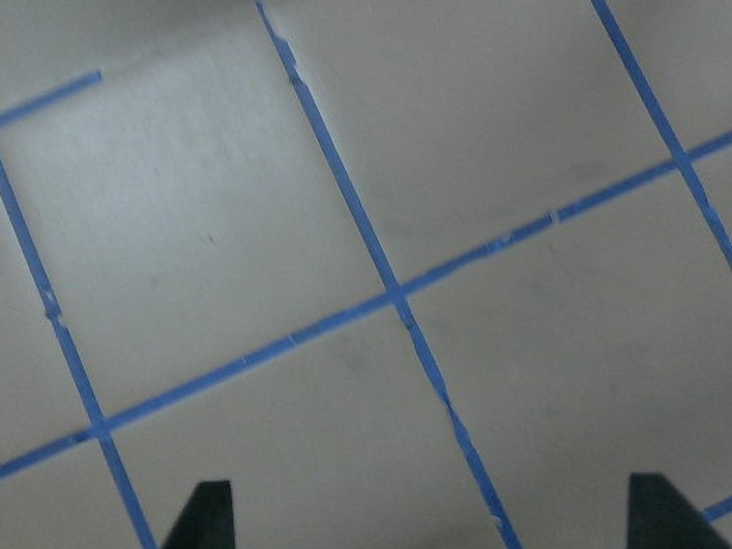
Operator: Distance between the surface at [682, 25] and the surface at [509, 231] please
In mm, please. Digits only.
Robot: 211
Operator: How far are the surface at [115, 404] and the surface at [471, 511] from each other (mm)? Digits only.
Robot: 273
Operator: How far back from the lens is the surface at [503, 189] (mm)? Digits only.
Robot: 484
Operator: What's the distance from my viewpoint to the surface at [509, 231] (mm)? Digits only.
Robot: 481
Operator: What depth does the camera see the surface at [580, 541] at (mm)? Digits only.
Robot: 464
Operator: Depth reading at the surface at [379, 259] (mm)? Digits only.
Robot: 485
